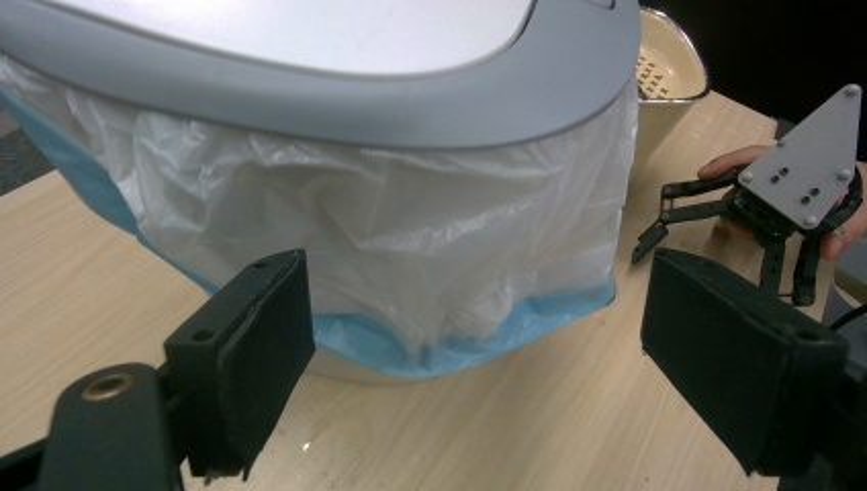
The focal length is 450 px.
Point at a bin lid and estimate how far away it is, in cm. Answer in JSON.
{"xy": [405, 74], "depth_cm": 10.9}
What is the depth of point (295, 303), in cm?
8.7
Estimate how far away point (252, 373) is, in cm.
7.2
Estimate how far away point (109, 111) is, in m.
0.11
